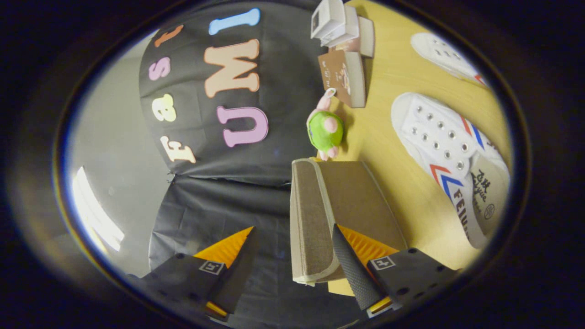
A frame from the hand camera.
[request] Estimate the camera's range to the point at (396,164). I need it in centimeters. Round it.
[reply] 24 cm
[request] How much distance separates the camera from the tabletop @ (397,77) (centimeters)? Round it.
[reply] 17 cm
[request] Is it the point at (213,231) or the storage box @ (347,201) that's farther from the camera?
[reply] the point at (213,231)
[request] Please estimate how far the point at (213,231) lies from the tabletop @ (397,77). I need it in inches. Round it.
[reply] 47 in
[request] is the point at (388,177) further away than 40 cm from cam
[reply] no
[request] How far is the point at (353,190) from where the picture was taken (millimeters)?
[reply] 260 mm
